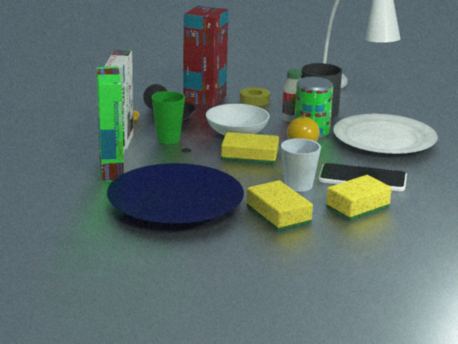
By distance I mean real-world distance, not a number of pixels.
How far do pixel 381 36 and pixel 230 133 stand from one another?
39.2cm

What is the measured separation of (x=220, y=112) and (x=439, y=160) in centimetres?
46.1

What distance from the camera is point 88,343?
1308mm

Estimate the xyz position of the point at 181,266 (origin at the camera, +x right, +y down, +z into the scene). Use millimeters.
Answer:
(-74, 146, 1501)

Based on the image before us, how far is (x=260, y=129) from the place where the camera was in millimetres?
1956

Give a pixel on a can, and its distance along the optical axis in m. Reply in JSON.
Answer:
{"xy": [315, 102], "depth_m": 1.942}

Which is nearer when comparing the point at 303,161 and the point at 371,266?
the point at 371,266

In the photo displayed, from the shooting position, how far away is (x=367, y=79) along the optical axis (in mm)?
2319

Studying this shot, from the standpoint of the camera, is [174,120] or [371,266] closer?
[371,266]

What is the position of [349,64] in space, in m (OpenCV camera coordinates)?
(0.301, -0.267, 2.419)

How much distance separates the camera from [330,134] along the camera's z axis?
2.003 m

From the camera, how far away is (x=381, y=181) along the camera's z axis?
5.839 feet

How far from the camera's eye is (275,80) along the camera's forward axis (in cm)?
229.8

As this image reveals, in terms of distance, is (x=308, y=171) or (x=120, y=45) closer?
(x=308, y=171)

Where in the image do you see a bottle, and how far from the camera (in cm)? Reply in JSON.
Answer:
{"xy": [290, 94], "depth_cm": 203.6}

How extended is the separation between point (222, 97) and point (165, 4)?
2.659ft

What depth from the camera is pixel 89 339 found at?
1317 mm

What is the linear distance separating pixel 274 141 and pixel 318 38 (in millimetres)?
815

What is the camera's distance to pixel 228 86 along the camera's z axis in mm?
2254
